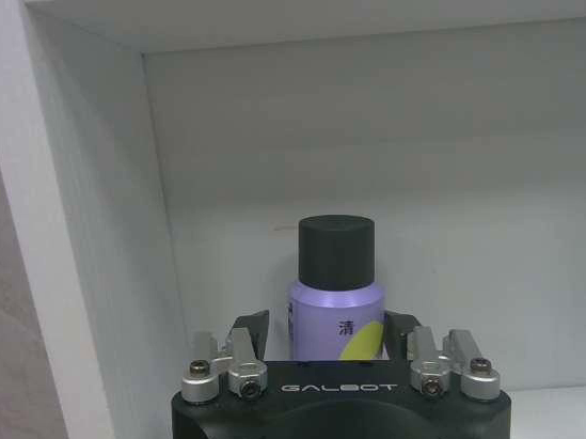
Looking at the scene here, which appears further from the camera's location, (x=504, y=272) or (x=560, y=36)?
(x=504, y=272)

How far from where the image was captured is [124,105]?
187mm

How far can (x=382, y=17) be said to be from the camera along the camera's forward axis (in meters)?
0.177

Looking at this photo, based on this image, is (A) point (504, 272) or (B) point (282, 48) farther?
(A) point (504, 272)

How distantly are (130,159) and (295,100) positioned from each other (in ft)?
0.283

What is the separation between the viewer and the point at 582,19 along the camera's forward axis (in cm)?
20.4

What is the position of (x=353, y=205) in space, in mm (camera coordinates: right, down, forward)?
(33, -8, 229)

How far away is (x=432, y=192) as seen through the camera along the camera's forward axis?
227mm

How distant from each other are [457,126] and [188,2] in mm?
147

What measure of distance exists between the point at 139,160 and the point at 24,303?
0.406 ft

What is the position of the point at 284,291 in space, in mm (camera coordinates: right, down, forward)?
(-5, 41, 239)

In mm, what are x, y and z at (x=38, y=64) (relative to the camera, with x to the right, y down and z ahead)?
(-76, -46, 128)

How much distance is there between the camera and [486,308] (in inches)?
9.41

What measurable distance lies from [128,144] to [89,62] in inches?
1.53

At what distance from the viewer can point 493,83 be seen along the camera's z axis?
0.213 m

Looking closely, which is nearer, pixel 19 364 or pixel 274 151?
pixel 274 151

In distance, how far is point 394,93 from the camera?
0.216 meters

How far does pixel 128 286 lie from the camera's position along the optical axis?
0.563 feet

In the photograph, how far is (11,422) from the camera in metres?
0.262

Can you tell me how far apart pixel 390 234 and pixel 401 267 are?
0.021 meters

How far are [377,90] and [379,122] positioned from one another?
1.6 centimetres
